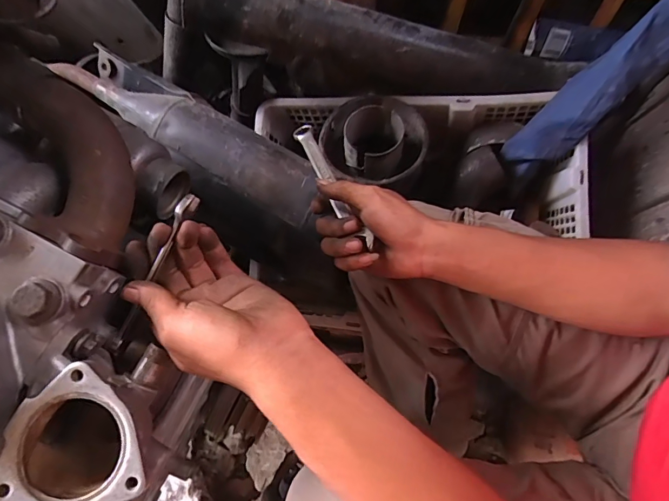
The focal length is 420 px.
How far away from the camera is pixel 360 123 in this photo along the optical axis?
0.597m

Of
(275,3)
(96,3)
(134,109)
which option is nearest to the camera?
(275,3)

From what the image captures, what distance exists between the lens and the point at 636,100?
0.625m

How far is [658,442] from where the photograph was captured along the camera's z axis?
0.376 metres

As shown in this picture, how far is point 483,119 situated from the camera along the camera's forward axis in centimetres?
61.1

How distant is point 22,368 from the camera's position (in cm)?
24.7

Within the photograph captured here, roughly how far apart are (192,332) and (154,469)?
0.256ft

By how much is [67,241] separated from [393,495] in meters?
0.249

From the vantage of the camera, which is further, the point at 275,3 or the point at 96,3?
the point at 96,3

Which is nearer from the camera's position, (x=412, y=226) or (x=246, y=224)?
(x=412, y=226)

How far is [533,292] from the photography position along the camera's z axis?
15.01 inches

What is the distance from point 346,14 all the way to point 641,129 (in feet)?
1.528

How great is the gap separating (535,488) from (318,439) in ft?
0.706

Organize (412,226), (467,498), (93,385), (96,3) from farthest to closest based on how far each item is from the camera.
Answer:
(96,3) → (412,226) → (467,498) → (93,385)

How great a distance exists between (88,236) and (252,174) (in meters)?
0.264

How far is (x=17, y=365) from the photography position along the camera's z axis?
246mm

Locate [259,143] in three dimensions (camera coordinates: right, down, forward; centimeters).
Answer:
(-9.9, -14.0, 54.9)

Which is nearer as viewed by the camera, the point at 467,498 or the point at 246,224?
the point at 467,498

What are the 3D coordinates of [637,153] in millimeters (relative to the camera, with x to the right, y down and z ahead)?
(454, -146, 627)

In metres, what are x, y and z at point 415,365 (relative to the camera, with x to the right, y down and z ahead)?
(0.095, 0.135, 0.490)

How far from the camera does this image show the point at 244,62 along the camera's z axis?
0.604 metres

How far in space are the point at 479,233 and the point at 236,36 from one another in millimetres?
384

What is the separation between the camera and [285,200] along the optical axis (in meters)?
0.517
